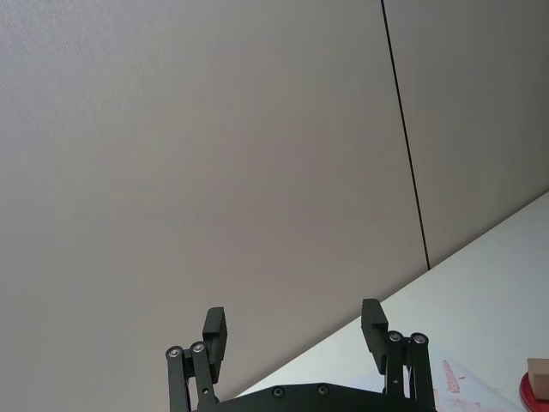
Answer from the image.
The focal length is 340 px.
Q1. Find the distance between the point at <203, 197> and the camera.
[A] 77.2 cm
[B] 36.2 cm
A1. [B] 36.2 cm

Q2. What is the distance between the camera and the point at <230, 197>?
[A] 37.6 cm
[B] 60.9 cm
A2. [A] 37.6 cm

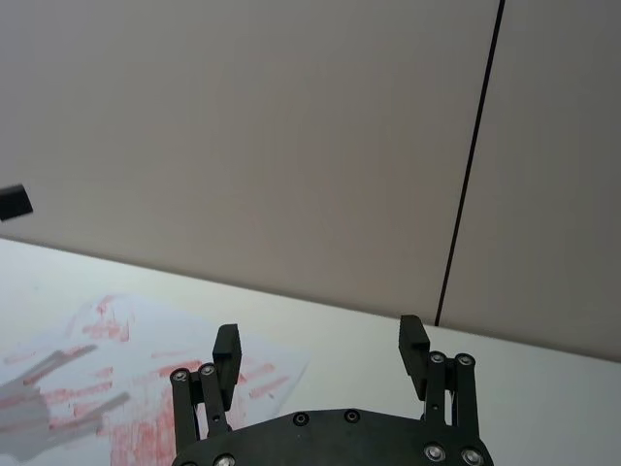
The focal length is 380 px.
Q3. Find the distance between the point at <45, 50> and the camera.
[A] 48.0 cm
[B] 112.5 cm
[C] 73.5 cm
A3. [A] 48.0 cm

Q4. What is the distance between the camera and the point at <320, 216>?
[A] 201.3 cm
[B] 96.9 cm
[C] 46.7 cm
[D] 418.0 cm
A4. [C] 46.7 cm

